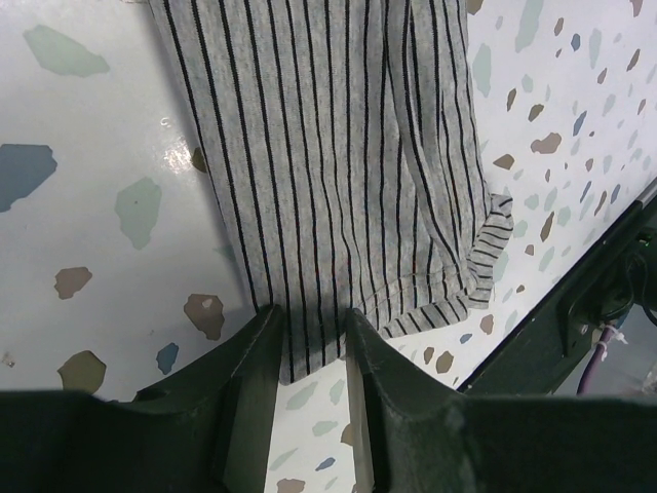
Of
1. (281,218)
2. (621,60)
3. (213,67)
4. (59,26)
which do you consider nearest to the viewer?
(59,26)

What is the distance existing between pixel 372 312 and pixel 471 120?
92 millimetres

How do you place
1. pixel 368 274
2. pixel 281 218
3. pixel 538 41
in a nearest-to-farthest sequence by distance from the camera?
pixel 281 218, pixel 368 274, pixel 538 41

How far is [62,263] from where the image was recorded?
105mm

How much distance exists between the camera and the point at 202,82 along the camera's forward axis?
109 millimetres

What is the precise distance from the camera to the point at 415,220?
167 mm

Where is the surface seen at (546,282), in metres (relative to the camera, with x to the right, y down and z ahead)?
(0.154, 0.024, 0.289)

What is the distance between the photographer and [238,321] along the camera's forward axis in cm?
14.5

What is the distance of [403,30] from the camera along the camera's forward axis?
0.443ft

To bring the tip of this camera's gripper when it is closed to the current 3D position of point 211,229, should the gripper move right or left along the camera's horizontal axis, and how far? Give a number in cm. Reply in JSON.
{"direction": "left", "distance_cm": 3.1}

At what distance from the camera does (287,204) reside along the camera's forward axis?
135mm

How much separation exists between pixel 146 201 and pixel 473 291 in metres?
0.157

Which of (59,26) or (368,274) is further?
(368,274)

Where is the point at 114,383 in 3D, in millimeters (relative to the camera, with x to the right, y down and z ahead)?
(-70, 42, 125)

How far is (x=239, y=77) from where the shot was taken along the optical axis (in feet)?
0.372

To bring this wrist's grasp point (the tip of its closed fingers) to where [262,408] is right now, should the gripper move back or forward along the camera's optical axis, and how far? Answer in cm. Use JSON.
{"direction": "back", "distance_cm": 4.4}

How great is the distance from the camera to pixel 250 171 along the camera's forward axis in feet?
0.409

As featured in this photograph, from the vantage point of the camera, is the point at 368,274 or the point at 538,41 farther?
the point at 538,41

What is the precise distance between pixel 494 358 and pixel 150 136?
25.9 cm

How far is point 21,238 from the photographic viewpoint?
0.322ft

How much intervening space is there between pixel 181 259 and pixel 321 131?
0.202 ft

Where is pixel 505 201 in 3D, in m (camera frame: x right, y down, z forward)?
(0.086, -0.024, 0.201)

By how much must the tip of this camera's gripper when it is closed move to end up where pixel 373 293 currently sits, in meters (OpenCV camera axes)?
(0.024, -0.006, 0.023)

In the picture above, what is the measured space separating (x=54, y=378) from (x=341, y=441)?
0.463 feet

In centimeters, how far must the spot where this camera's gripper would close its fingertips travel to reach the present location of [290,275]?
1.7

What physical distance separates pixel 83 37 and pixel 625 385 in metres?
0.678

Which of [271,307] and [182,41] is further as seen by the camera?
[271,307]
